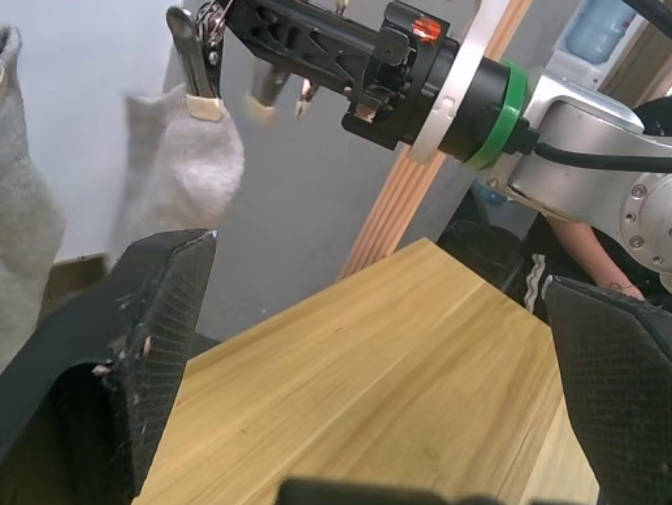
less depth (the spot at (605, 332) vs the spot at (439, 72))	the spot at (605, 332)
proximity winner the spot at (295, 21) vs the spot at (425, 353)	the spot at (295, 21)
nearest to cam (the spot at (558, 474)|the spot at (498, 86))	the spot at (498, 86)
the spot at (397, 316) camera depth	52.0 cm
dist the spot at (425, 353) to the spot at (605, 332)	40.8 cm
